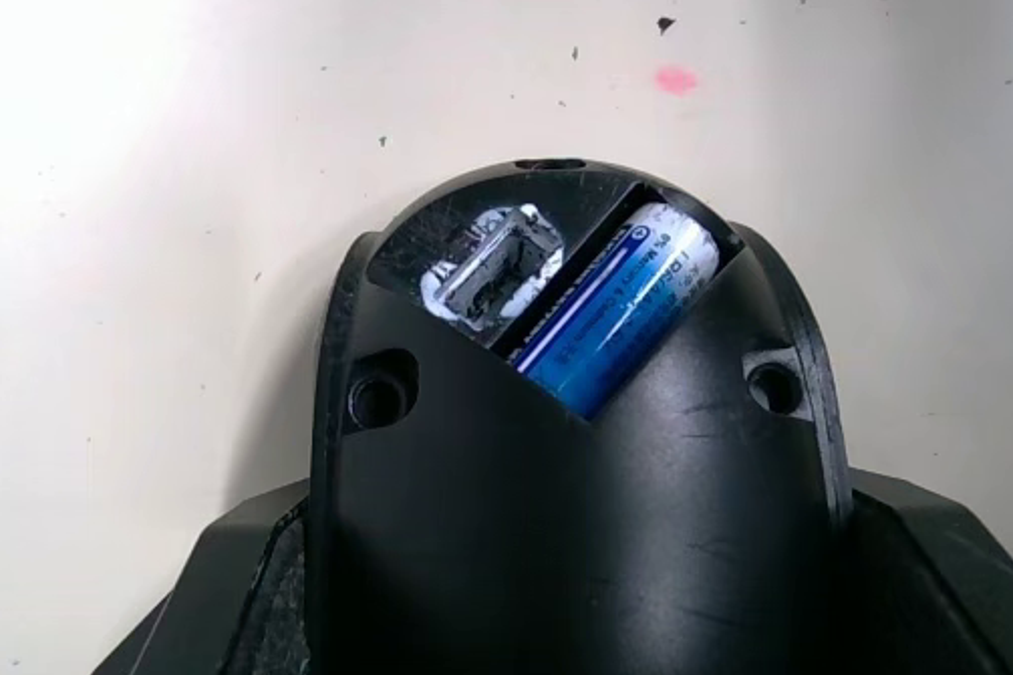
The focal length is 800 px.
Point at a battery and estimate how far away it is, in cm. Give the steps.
Position in the image: (615, 303)
Endpoints: (583, 274), (660, 339)
Apparent span = sqrt((660 - 583)^2 + (339 - 274)^2) = 101 px
Real span: about 1.1 cm
Distance = focal length * real span / apparent span = 800 * 1.1 / 101 = 8.7 cm
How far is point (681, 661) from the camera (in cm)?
7.6
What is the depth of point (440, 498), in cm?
8.0
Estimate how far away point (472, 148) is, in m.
0.12
